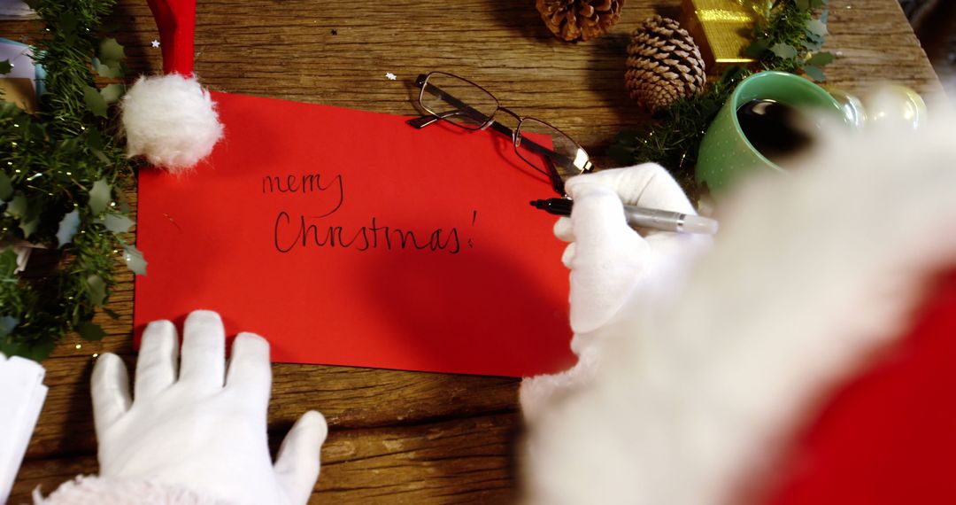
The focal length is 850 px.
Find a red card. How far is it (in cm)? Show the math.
Pixel: (360, 243)
Opposite edges: (139, 201), (566, 281)
Apparent size = √((566 − 139)² + (281 − 201)²) = 434 px
Actual size ≈ 30.0 cm
Depth = focal length × actual size / apparent size = 850 × 30.0 / 434 = 58.8 cm
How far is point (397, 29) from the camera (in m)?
0.69
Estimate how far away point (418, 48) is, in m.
0.68
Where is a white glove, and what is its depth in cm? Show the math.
Pixel: (613, 265)
Opposite edges: (532, 420), (658, 166)
Apparent size = √((658 − 532)² + (420 − 166)²) = 284 px
Actual size ≈ 16.2 cm
Depth = focal length × actual size / apparent size = 850 × 16.2 / 284 = 48.5 cm
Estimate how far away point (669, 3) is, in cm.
74.1
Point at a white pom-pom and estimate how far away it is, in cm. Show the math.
Pixel: (170, 121)
Opposite edges: (127, 92), (212, 151)
Apparent size = √((212 − 127)² + (151 − 92)²) = 103 px
Actual size ≈ 6.8 cm
Depth = focal length × actual size / apparent size = 850 × 6.8 / 103 = 56.1 cm
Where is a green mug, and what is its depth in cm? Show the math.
Pixel: (733, 142)
Opposite edges: (695, 172), (812, 82)
Apparent size = √((812 − 695)² + (172 − 82)²) = 148 px
Actual size ≈ 9.8 cm
Depth = focal length × actual size / apparent size = 850 × 9.8 / 148 = 56.3 cm
